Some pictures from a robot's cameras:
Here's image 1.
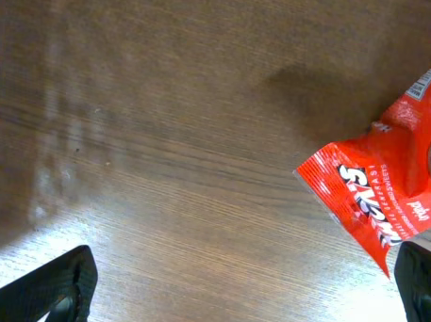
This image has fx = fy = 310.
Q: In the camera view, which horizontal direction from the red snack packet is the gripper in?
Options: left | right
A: left
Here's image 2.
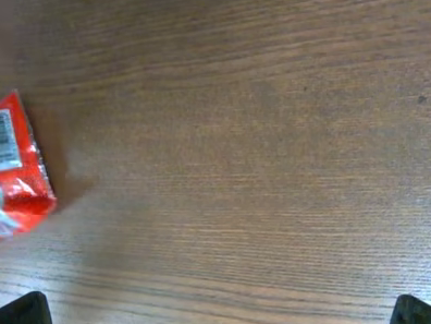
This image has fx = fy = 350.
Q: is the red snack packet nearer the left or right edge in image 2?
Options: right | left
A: left
